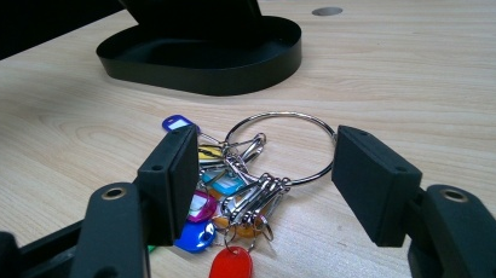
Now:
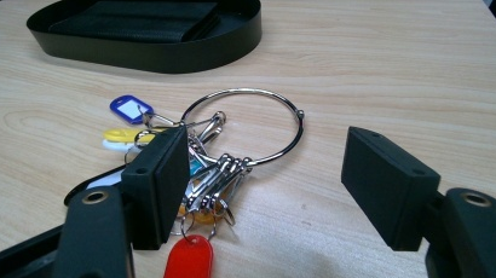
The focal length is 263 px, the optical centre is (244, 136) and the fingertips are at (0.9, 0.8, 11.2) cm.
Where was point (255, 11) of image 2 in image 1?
[296, 38]
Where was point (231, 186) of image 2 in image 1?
[270, 204]
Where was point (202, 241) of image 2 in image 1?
[243, 252]
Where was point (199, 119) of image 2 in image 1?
[242, 140]
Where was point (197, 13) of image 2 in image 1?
[242, 41]
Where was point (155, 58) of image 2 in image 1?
[202, 81]
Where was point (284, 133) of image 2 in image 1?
[322, 156]
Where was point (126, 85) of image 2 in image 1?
[176, 105]
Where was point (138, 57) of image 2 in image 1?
[188, 80]
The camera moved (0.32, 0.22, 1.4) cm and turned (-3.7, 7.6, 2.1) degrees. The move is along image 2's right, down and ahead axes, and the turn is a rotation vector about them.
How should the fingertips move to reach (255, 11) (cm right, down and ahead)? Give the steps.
In image 1: (296, 38)
Lens distortion: small
Without the rotation = (296, 38) rotated by (3.7, -7.6, -2.1) degrees = (257, 19)
Parallax in y = 19 - 11 = 8 px, too small to triangulate
Depth by eye: about 29.1 cm
Right of the camera = (x - centre x) * depth / focal length = (255 - 244) * 29.1 / 263 = 1.2 cm
Down from the camera = (y - centre y) * depth / focal length = (11 - 136) * 29.1 / 263 = -13.8 cm
From the fingertips = (right, down, depth) - fingertips = (1.2, -13.8, 29.1) - (0.9, 0.8, 11.2) = (0.3, -14.6, 17.9) cm
If I closed now, would that point be between the fingertips? no
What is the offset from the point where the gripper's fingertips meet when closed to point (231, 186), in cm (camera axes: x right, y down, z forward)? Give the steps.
In image 1: (270, 204)
Lens distortion: small
Without the rotation = (270, 204) rotated by (3.7, -7.6, -2.1) degrees = (237, 186)
Parallax in x = 237 - 231 = 6 px, too small to triangulate
Depth by eye: about 13.9 cm
Right of the camera = (x - centre x) * depth / focal length = (231 - 244) * 13.9 / 263 = -0.7 cm
Down from the camera = (y - centre y) * depth / focal length = (186 - 136) * 13.9 / 263 = 2.6 cm
From the fingertips = (right, down, depth) - fingertips = (-0.7, 2.6, 13.9) - (0.9, 0.8, 11.2) = (-1.6, 1.8, 2.7) cm
If I closed now, would that point be between the fingertips? no
